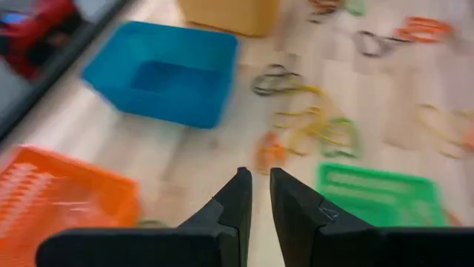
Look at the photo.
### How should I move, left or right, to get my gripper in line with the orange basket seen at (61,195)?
left

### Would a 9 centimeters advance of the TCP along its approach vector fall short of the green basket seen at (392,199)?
Yes.

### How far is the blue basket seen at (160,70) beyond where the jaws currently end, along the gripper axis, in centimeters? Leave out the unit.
30.5

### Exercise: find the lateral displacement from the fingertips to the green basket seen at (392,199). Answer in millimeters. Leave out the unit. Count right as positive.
149

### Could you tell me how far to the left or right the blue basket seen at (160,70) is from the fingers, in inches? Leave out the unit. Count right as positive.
-5.5

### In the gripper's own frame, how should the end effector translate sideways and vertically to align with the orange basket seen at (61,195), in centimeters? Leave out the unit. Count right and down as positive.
(-22.1, 10.7)

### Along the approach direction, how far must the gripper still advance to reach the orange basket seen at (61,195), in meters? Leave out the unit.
0.144

